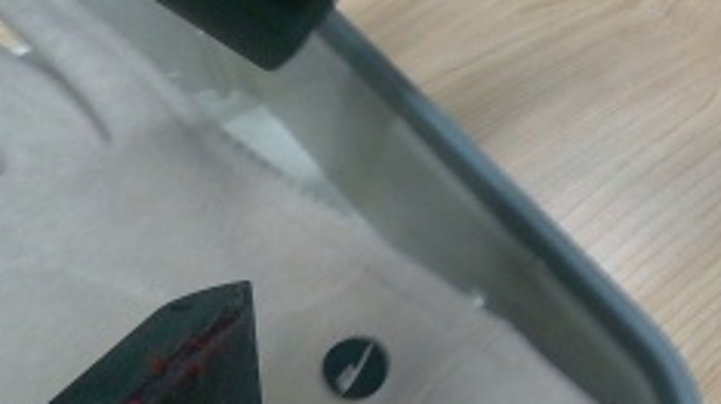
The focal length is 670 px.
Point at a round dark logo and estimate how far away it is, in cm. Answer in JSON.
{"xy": [355, 365], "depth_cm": 14.1}
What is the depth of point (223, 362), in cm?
7.9
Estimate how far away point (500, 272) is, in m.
0.18
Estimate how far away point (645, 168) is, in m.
0.28
